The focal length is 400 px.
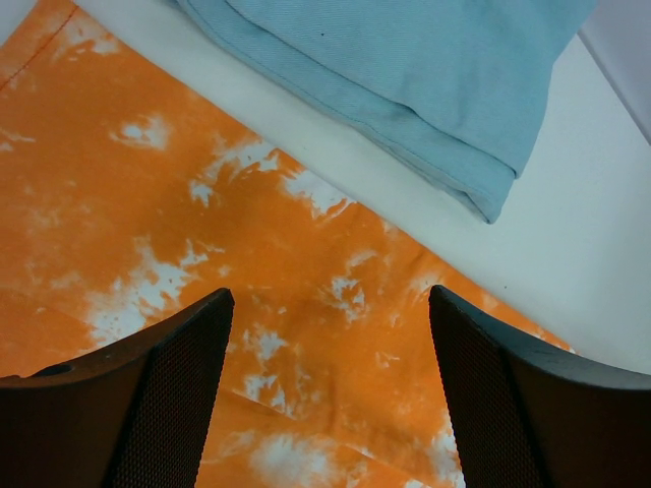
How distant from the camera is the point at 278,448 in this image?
0.28 metres

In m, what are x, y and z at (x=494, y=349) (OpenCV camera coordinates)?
(0.037, 0.023, 0.089)

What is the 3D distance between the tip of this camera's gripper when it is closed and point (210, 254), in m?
0.13

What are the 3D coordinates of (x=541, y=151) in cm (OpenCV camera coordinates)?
(21.2, -9.4, 39.8)

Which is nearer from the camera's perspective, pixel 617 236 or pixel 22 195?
pixel 22 195

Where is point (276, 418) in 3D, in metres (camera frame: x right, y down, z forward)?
(-0.039, 0.122, 0.280)

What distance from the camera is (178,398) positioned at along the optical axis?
9.8 cm

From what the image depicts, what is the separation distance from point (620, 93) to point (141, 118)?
51.2 cm

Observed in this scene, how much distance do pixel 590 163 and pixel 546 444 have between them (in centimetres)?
46.1

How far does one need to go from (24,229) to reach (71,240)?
0.02m

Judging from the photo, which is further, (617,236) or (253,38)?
(617,236)

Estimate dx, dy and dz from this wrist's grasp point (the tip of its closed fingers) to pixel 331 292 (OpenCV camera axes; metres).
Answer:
(0.002, 0.016, 0.147)

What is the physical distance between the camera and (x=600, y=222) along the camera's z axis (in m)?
0.45

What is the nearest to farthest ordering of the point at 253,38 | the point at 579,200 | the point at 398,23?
the point at 253,38
the point at 398,23
the point at 579,200

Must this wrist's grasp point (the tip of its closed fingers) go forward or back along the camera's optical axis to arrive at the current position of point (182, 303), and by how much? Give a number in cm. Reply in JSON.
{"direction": "forward", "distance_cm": 10.4}

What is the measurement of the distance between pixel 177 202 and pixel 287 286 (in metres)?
0.09

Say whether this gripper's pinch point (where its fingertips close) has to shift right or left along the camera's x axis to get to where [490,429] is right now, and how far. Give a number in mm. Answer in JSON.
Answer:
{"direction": "right", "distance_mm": 39}

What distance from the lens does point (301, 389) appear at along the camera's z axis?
11.33 inches

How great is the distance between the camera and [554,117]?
407 millimetres

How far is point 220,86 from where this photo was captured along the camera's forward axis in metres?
0.26

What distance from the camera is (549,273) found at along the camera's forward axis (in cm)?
40.8

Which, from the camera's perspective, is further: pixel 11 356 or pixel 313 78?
pixel 313 78

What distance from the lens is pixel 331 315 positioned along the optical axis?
29.6 centimetres

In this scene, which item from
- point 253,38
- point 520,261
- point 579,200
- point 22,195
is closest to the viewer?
point 22,195

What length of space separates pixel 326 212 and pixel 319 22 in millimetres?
128

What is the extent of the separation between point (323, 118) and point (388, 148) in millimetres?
56

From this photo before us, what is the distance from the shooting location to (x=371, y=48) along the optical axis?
10.94 inches
